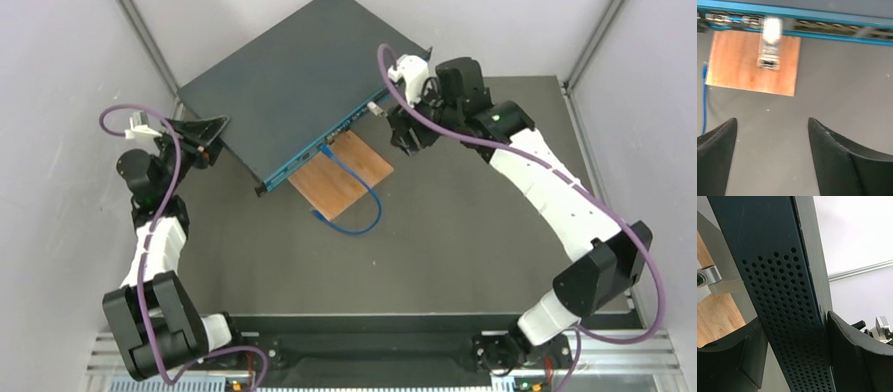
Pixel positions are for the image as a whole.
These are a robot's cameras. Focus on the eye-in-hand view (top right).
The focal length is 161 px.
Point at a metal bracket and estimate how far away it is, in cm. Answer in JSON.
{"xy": [769, 57], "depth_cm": 12.5}
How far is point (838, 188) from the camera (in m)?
0.078
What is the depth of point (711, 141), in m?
0.090
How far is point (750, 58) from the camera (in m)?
0.407
